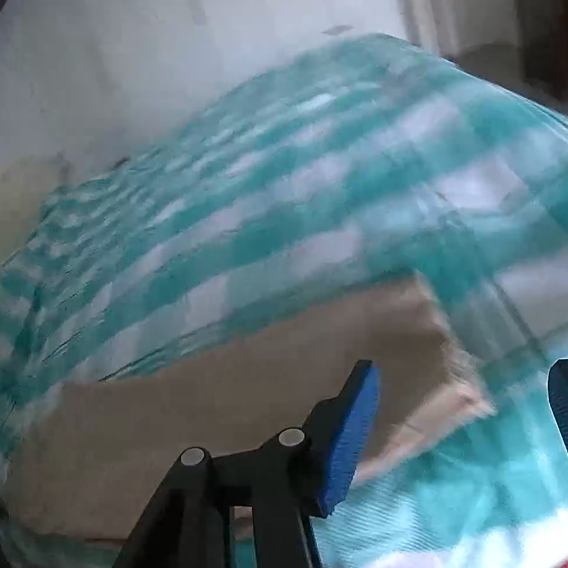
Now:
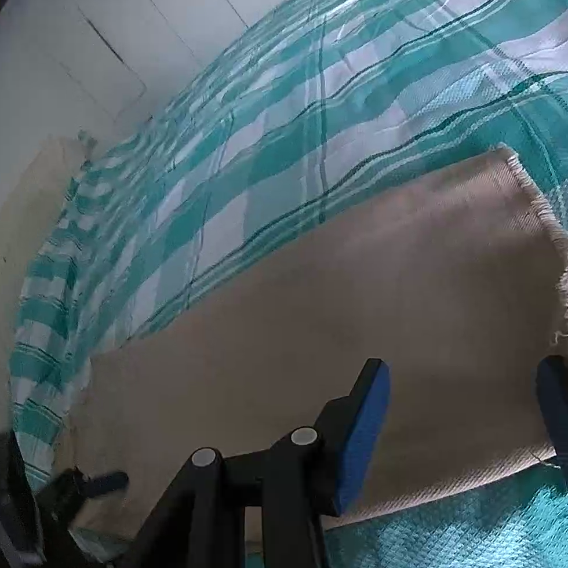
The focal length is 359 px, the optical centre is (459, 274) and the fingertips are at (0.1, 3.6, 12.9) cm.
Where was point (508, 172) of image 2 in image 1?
[420, 293]
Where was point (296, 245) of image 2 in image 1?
[271, 328]
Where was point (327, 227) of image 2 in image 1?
[294, 317]
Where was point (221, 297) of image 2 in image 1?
[211, 357]
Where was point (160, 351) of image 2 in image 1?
[144, 390]
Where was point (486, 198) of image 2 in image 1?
[404, 308]
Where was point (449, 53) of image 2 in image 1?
[396, 179]
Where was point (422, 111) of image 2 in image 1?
[369, 230]
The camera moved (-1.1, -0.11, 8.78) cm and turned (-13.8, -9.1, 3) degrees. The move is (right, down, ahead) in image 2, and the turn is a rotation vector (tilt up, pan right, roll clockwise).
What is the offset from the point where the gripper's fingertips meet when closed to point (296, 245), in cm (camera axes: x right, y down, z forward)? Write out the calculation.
In image 1: (271, 328)
Lens distortion: too large to triangulate
Estimated depth ≈ 19.0 cm
Right of the camera ≈ -9.4 cm
Down from the camera ≈ -1.7 cm
Offset = (right, down, depth) − fingertips = (-9.4, -1.7, 19.0) − (0.1, 3.6, 12.9) = (-9.5, -5.3, 6.1) cm
Between the fingers? no
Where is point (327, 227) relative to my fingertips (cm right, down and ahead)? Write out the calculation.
In image 1: (294, 317)
Lens distortion: too large to triangulate
Estimated depth ≈ 18.4 cm
Right of the camera ≈ -7.2 cm
Down from the camera ≈ -2.6 cm
Offset = (right, down, depth) − fingertips = (-7.2, -2.6, 18.4) − (0.1, 3.6, 12.9) = (-7.3, -6.2, 5.5) cm
Between the fingers? no
